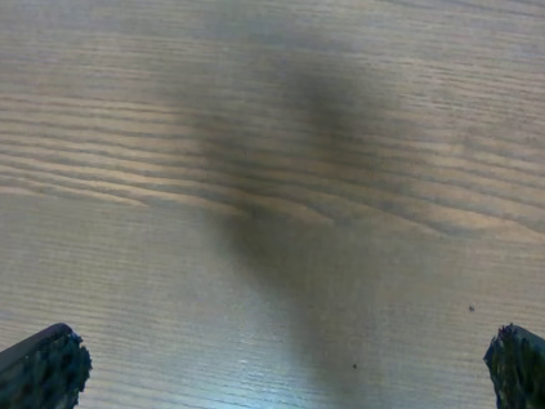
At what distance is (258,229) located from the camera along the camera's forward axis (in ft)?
0.97

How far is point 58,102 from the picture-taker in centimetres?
32.9

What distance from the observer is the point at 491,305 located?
0.27 metres

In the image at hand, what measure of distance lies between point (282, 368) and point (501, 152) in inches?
8.65

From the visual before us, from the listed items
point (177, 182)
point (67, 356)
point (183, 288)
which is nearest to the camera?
point (67, 356)

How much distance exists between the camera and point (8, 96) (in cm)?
33.3

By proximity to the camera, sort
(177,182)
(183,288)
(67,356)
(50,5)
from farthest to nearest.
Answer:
1. (50,5)
2. (177,182)
3. (183,288)
4. (67,356)

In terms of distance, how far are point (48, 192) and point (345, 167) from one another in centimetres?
21.7

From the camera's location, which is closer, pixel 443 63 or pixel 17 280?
pixel 17 280

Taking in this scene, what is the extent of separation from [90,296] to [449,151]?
10.76 inches

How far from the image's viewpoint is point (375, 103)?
31.7 cm

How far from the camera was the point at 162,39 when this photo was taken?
341mm

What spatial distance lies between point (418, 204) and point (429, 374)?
11.3 centimetres

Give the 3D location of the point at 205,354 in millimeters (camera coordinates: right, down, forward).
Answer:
(-43, 97, 274)

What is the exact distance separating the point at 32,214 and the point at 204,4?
8.36 inches

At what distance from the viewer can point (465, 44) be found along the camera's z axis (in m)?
0.33

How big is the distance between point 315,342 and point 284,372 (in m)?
0.03

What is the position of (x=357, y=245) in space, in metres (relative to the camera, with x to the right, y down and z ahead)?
(0.059, 0.029, 0.288)

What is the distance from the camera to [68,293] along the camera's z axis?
0.946ft

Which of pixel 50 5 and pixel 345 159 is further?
pixel 50 5

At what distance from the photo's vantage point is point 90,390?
0.27 metres

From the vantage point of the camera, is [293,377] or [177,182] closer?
[293,377]

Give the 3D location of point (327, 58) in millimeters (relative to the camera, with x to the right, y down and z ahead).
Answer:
(44, -115, 330)
